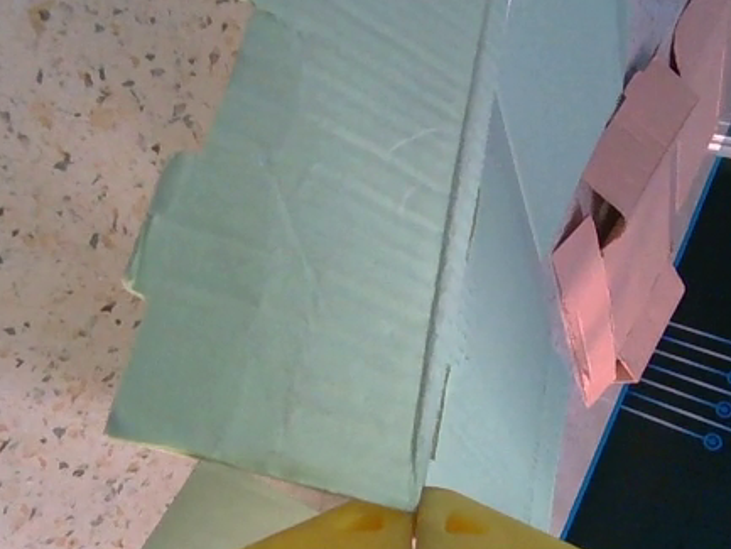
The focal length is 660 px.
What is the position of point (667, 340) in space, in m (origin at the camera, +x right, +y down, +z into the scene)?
(0.341, 0.074, 0.719)

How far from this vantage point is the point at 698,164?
0.571m

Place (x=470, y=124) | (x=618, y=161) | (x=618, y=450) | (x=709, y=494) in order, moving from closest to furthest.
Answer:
(x=470, y=124) < (x=618, y=161) < (x=709, y=494) < (x=618, y=450)

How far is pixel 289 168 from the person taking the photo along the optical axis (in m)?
0.088

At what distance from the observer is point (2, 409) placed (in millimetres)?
130

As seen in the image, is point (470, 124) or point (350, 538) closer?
point (350, 538)

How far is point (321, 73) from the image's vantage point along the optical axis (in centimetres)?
9.2

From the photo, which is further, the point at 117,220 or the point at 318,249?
the point at 117,220

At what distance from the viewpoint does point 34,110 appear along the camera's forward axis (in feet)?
0.392

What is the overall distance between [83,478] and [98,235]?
0.183ft

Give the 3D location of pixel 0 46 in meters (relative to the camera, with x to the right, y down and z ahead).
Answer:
(-0.060, -0.038, 0.112)

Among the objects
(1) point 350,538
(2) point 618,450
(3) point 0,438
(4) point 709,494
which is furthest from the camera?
(2) point 618,450

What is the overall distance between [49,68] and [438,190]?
0.245 ft

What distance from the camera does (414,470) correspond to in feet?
0.276

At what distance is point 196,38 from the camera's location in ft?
0.464

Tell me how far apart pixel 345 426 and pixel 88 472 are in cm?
9.2

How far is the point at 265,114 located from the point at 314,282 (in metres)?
0.023

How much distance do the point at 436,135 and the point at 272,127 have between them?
0.079 ft

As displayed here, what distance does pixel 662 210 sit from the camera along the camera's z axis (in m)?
0.473

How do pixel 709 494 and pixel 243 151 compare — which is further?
pixel 709 494

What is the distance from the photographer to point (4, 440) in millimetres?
132

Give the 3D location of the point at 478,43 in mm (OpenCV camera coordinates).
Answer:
(18, -36, 102)

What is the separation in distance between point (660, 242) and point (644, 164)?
16.1 centimetres
